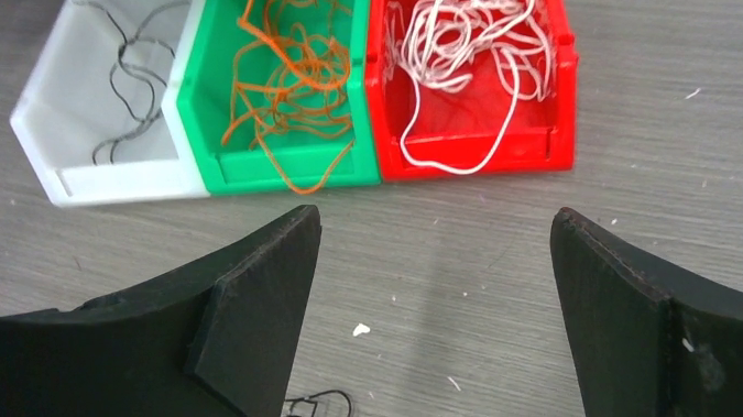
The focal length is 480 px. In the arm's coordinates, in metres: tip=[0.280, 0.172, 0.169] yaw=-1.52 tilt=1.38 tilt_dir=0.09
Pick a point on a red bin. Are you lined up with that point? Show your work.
Red bin: at (564, 55)
Where the gripper would land if lowered straight down: (480, 315)
Offset right in the picture ≈ 0.059 m
Offset up in the picture ≈ 0.124 m
Picture right, in the arm's axes = (cos(yaw), sin(yaw)) = (cos(-1.52), sin(-1.52)) = (0.051, -0.999)
Picture up, in the arm's axes = (-sin(yaw), cos(yaw)) = (0.999, 0.051)
Move = offset right × picture right + offset up × picture up = 0.059 × (0.051, -0.999) + 0.124 × (0.999, 0.051) = (0.127, -0.053) m
Target = tip + move = (0.280, 0.172) + (0.127, -0.053) = (0.407, 0.119) m
Length of the move = √(0.127² + (-0.053)²) = 0.138 m
Lined up (within 0.02 m)? 0.138 ≥ 0.02, so no
